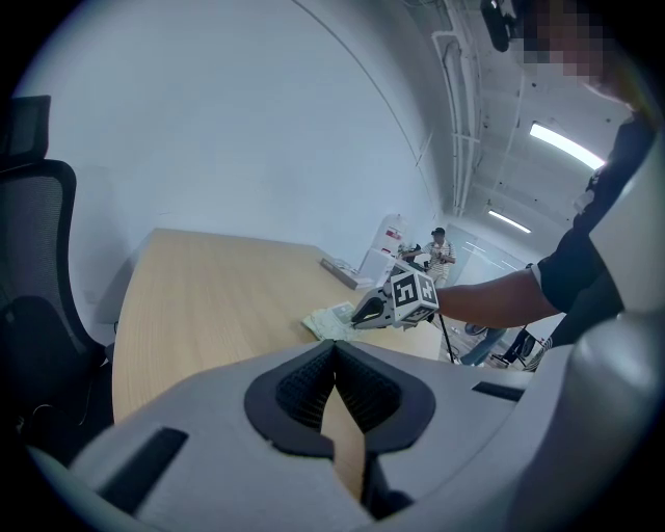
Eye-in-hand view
What's the difference between how far the spot at pixel 476,261 is and how far the point located at 330,321 is from the camera in cm? Round it. Answer: 321 cm
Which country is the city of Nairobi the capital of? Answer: Kenya
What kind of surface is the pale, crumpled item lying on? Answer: A light wood-coloured tabletop
Which is nearer to the camera, would you say: the spot at pixel 276,330 or the spot at pixel 433,152? Answer: The spot at pixel 276,330
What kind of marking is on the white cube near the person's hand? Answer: It has black, blocky square patterns that look like printed tracking markers.
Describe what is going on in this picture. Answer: A fisheye view past a gripper's dark jaws shows a person's arm reaching over a table, with a second gripper device touching a pale cloth-like item. A black office chair stands on the left by a plain wall. Other people can be seen in the background on the right.
